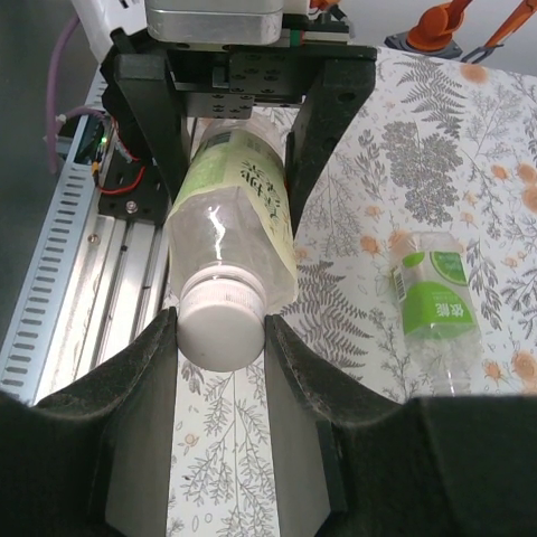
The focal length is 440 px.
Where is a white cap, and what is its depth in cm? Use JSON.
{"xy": [220, 317], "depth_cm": 13.5}
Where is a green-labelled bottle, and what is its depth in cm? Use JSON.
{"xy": [436, 293], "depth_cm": 40.4}
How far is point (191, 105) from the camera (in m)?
0.240
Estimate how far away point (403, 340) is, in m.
0.441
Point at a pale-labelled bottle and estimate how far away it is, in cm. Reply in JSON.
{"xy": [237, 207], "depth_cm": 17.3}
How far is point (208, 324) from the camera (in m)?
0.136
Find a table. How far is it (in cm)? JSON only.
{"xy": [495, 168], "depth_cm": 55.6}
